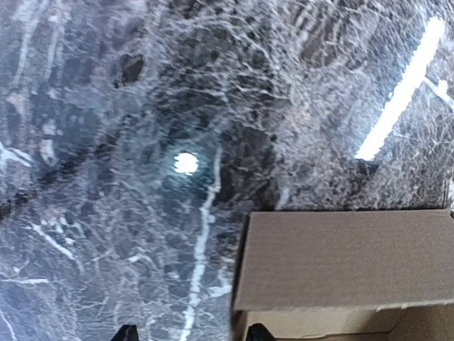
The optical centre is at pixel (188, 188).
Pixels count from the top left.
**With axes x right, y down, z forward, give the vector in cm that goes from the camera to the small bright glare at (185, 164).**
(-0.2, -1.1, 13.0)

